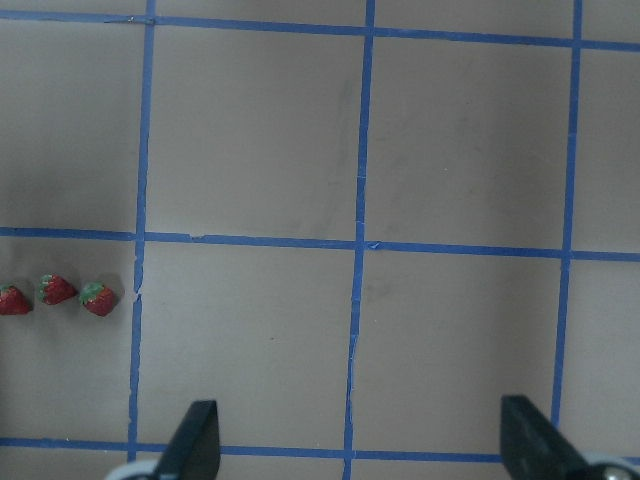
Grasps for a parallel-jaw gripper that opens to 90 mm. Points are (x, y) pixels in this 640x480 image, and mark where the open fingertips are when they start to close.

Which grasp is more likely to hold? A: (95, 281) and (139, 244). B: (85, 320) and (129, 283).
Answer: B

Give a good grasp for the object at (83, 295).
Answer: [[86, 312], [118, 280]]

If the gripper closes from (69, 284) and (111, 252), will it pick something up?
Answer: No

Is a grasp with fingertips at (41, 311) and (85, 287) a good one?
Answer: No

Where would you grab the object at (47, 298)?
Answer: [[55, 265], [65, 311]]

